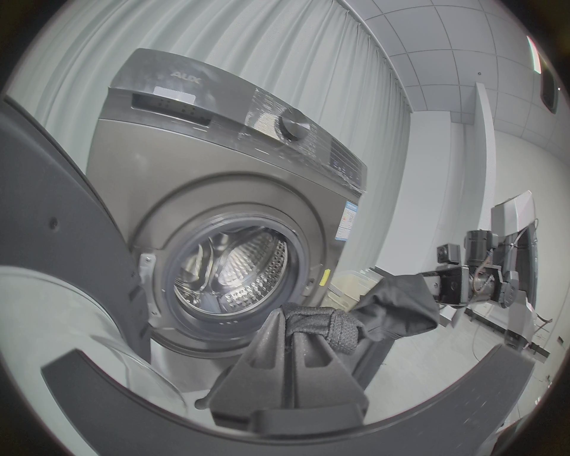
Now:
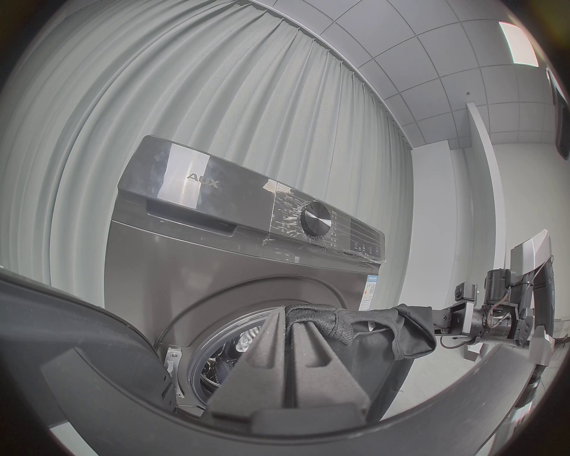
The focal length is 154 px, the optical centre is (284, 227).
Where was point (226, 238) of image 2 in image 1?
[203, 129]
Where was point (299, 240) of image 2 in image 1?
[275, 139]
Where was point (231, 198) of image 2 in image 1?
[211, 92]
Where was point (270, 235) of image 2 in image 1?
[246, 128]
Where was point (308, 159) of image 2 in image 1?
[299, 99]
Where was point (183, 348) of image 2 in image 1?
[157, 251]
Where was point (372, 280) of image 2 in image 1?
[351, 208]
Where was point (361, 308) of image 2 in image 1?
[339, 234]
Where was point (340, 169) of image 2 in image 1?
[332, 114]
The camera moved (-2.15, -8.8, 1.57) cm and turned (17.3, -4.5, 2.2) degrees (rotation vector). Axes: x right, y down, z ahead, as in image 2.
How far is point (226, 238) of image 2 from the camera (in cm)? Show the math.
Same point in image 1: (203, 129)
Lens distortion: too large to triangulate
Estimated depth: about 20.1 cm
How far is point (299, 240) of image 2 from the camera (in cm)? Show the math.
Same point in image 1: (275, 139)
Lens distortion: too large to triangulate
Estimated depth: about 24.7 cm
